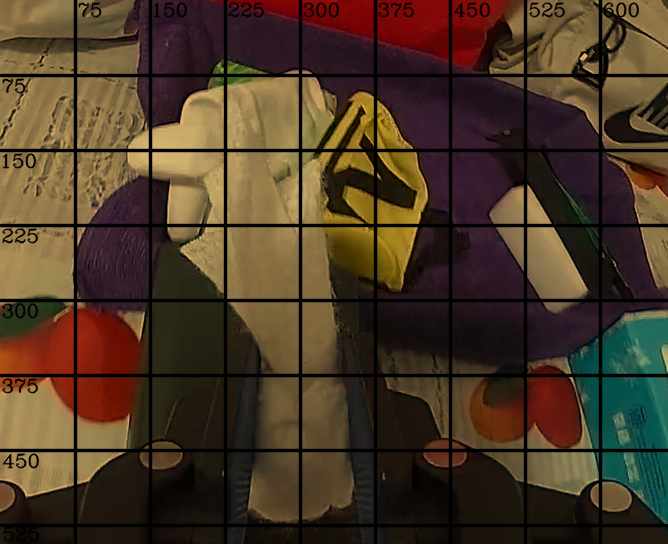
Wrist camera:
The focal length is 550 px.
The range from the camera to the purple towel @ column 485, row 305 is 26.7cm.
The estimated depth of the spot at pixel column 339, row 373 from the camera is 12.0cm.
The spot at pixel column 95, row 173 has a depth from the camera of 26.4cm.
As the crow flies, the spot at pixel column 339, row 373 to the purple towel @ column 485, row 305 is 16.5cm.
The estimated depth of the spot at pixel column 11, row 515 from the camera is 6.4cm.
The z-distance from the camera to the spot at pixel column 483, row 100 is 40.0cm.
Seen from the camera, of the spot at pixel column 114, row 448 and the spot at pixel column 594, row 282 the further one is the spot at pixel column 594, row 282.
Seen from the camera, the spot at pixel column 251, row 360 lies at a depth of 11.3cm.
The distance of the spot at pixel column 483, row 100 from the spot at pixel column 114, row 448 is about 35.0cm.
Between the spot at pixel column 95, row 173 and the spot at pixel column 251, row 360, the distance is 19.8cm.
